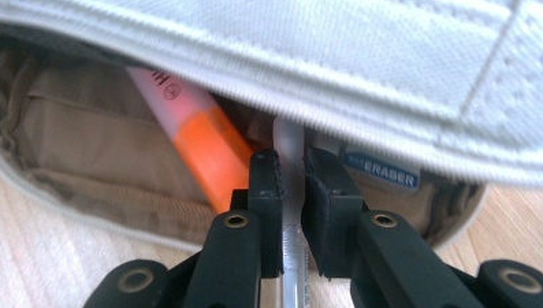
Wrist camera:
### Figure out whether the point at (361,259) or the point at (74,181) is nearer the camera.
The point at (361,259).

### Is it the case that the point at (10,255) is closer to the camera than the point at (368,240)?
Nope.

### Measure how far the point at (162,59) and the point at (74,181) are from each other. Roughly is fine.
Approx. 81 millimeters.

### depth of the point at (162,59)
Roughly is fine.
Approx. 83 millimeters.

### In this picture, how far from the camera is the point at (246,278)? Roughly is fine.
Approx. 51 millimeters.

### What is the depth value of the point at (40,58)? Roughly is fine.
Approx. 144 millimeters.

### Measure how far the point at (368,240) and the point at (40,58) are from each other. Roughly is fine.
Approx. 170 millimeters.

